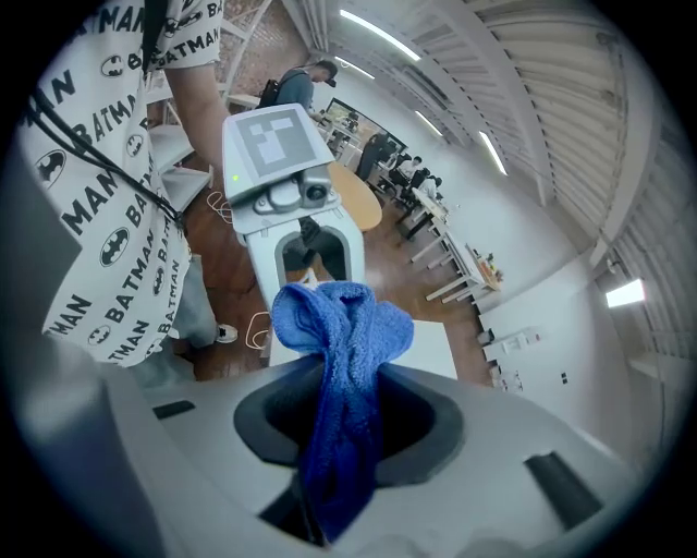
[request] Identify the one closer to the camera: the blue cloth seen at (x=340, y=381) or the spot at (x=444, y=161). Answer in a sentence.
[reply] Of the blue cloth seen at (x=340, y=381) and the spot at (x=444, y=161), the camera is closer to the blue cloth seen at (x=340, y=381).
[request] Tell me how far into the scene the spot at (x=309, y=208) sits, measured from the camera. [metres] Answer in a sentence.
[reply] Measured from the camera, the spot at (x=309, y=208) is 0.141 m away.
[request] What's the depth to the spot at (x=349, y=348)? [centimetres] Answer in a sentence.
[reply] The camera sees the spot at (x=349, y=348) at a depth of 9.5 cm.
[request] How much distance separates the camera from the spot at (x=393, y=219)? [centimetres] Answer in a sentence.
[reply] In camera coordinates, the spot at (x=393, y=219) has a depth of 334.8 cm.
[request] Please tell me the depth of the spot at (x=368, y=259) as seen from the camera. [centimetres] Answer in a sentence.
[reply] The depth of the spot at (x=368, y=259) is 213.2 cm.
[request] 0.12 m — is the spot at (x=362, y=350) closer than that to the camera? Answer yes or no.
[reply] yes
